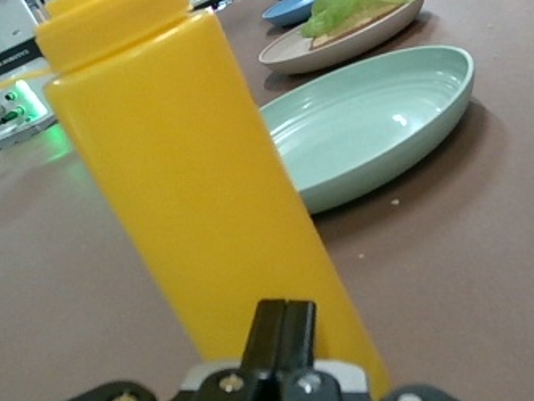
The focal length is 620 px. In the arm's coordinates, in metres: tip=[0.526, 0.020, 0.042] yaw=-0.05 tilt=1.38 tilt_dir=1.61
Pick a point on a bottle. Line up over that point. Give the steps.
Bottle: pixel (175, 150)
Going straight down, the gripper lands at: (289, 338)
Error right in the picture ~ 0.008 m (measured parallel to the ground, though from here the point appears left of the landing spot)
Error up in the picture ~ -0.024 m (measured parallel to the ground, though from here the point appears above the landing spot)
Picture right, in the arm's axes = (cos(yaw), sin(yaw)) = (cos(-0.05), sin(-0.05)) = (0.999, -0.050)
Picture up, in the arm's axes = (-sin(yaw), cos(yaw)) = (0.050, 0.999)
Move = error right * picture right + error up * picture up = 0.008 * (0.999, -0.050) + (-0.024) * (0.050, 0.999) = (0.007, -0.024) m
Goal = tip + move = (0.526, 0.020) + (0.007, -0.024) = (0.533, -0.004) m
Length of the move = sqrt(0.007**2 + (-0.024)**2) = 0.025 m
Lined up before the move (within 0.02 m)? 0.025 >= 0.02, so no
